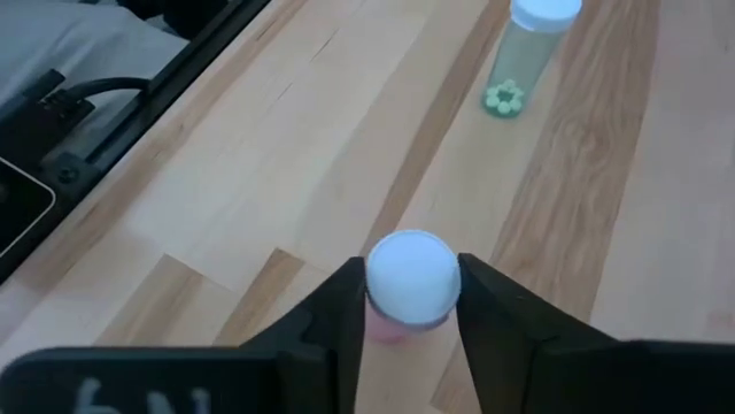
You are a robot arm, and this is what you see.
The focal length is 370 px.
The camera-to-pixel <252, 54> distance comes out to 219 mm.
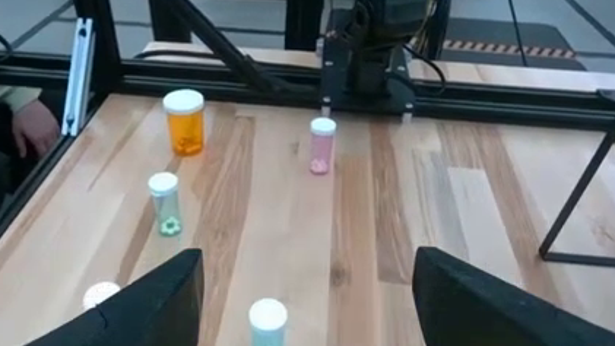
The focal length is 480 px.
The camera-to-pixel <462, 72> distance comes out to 768 mm.
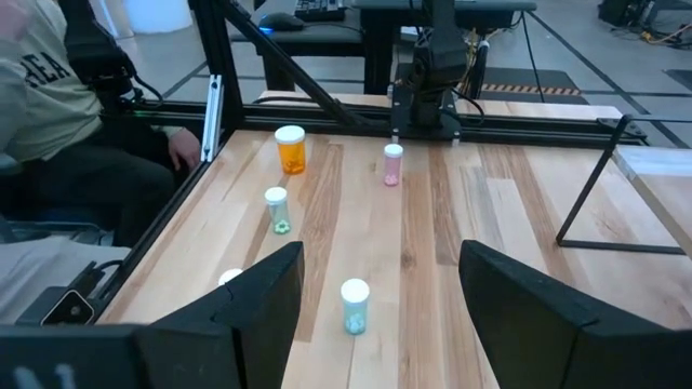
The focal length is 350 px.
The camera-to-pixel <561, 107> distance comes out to 734 mm.
